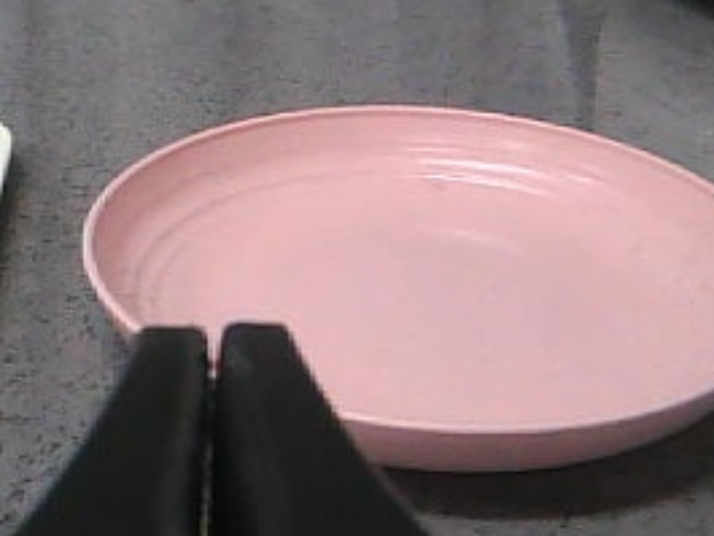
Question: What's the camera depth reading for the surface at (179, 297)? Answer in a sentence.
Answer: That's 0.395 meters.

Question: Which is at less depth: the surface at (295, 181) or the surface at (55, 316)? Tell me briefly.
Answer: The surface at (55, 316).

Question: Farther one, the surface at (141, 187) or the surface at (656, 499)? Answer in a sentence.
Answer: The surface at (141, 187), it's more distant.

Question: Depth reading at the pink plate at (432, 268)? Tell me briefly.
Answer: Close to 0.420 meters.

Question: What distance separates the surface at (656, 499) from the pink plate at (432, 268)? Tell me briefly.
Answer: Roughly 0.110 meters in a straight line.

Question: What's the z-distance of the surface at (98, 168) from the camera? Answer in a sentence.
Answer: I'd say 0.497 meters.

